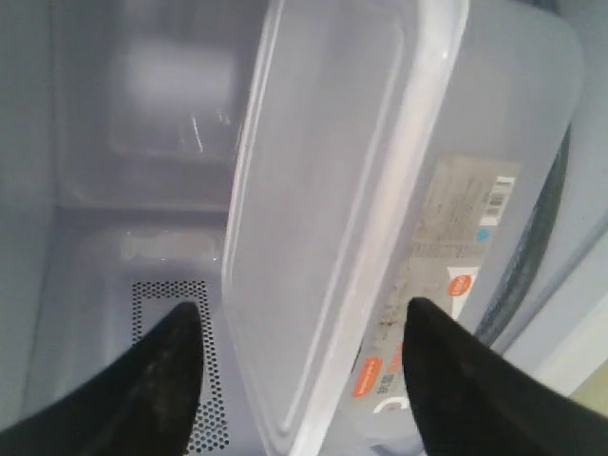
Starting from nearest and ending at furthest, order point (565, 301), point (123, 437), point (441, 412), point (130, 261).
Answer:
point (123, 437)
point (441, 412)
point (565, 301)
point (130, 261)

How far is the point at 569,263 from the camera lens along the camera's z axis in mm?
154

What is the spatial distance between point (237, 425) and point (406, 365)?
21.4 centimetres

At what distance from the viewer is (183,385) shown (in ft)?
0.318

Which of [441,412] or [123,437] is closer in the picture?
[123,437]

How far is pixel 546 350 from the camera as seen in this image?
0.173m

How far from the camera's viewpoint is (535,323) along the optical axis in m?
0.169

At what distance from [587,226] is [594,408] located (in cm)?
8.4

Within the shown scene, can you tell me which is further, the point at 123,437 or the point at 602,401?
the point at 602,401

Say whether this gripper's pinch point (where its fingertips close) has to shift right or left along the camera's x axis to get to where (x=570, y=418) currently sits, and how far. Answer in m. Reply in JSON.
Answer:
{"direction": "right", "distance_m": 0.039}

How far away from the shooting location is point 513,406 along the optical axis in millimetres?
72

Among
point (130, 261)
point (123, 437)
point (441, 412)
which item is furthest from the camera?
point (130, 261)

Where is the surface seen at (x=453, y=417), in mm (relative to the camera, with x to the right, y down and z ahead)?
(27, 37, 83)

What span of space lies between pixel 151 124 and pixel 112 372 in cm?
30.1

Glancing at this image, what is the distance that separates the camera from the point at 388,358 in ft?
0.565

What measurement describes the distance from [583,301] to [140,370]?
144 millimetres

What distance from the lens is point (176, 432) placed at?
9.3 cm

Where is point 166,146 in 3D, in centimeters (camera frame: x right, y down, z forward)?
(-10.7, -4.8, 36.9)

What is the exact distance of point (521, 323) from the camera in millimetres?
172

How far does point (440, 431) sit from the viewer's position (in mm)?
90

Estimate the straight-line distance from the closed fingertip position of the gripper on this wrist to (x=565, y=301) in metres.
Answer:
0.099

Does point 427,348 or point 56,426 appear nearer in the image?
point 56,426

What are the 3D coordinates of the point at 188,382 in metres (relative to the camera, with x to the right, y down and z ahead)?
(-0.024, 0.037, 0.100)

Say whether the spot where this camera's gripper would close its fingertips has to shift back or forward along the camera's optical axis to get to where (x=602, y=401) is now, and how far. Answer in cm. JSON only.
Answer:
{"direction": "forward", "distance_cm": 6.0}

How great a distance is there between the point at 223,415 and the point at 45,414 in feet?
0.801

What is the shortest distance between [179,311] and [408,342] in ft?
0.175

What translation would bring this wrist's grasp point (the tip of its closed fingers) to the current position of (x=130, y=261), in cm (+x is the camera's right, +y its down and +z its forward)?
(-13.0, 0.9, 23.7)
